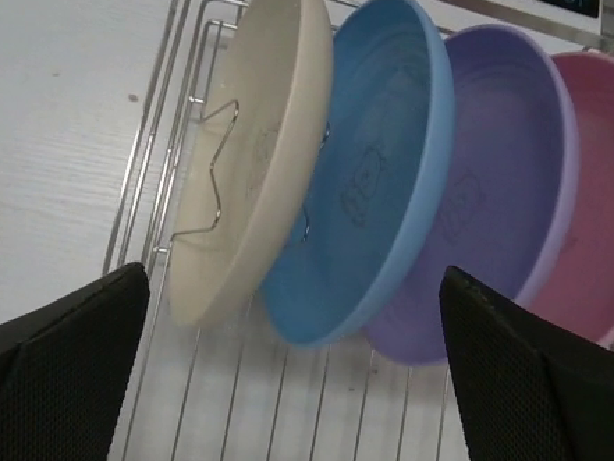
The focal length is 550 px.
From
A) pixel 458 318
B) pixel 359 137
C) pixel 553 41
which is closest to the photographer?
pixel 458 318

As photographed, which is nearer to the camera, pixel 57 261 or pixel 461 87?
pixel 461 87

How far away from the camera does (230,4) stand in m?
0.420

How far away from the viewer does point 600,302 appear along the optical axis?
264 mm

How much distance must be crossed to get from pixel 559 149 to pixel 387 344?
145mm

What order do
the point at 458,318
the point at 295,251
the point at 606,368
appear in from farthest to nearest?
1. the point at 295,251
2. the point at 458,318
3. the point at 606,368

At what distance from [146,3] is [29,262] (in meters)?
0.208

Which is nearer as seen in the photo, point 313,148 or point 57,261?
point 313,148

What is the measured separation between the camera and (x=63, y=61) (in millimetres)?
390

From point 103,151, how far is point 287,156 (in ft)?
0.739

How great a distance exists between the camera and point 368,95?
32.1 centimetres

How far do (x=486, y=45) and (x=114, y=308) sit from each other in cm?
25.8

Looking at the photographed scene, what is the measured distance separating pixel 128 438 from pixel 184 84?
251 millimetres

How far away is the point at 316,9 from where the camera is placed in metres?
0.230

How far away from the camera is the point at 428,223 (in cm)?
23.2

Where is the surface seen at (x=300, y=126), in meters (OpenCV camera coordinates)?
(-0.003, -0.041, 0.213)

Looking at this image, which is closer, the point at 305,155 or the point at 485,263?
the point at 305,155

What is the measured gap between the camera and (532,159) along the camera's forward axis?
0.268 m

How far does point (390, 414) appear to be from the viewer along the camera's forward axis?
0.404 m

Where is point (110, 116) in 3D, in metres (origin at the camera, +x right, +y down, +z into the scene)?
(-0.141, -0.082, 0.392)

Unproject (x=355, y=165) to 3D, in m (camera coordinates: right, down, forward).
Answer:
(0.029, -0.039, 0.324)

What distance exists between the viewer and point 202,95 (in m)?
0.406

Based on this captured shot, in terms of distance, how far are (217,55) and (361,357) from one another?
0.251m
